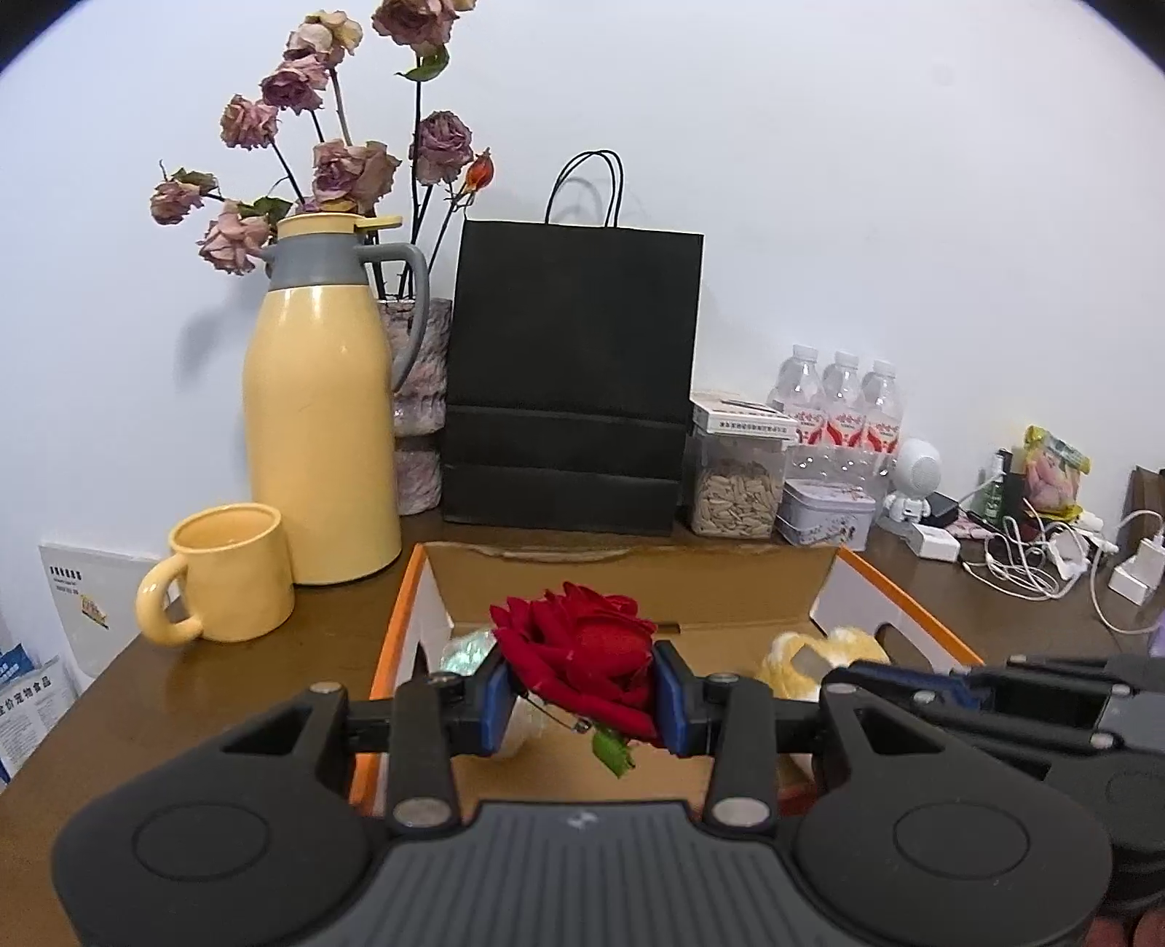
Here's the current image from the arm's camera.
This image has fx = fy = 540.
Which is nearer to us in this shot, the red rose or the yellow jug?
the red rose

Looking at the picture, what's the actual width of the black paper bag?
approximately 25.4 centimeters

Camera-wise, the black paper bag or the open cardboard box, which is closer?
the open cardboard box

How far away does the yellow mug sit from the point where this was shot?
approximately 31.8 centimeters

